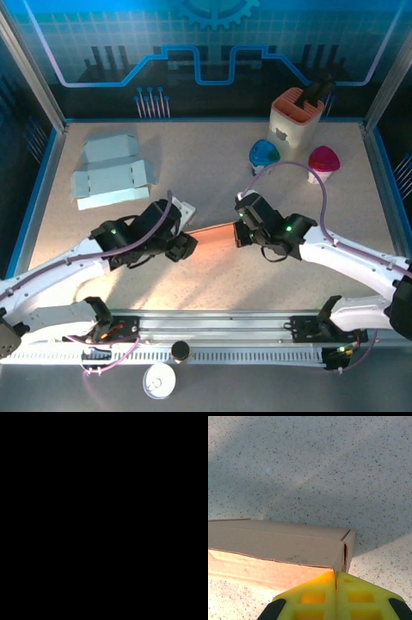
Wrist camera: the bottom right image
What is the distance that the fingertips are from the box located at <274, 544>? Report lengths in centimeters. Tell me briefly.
Looks like 7.3 centimeters.

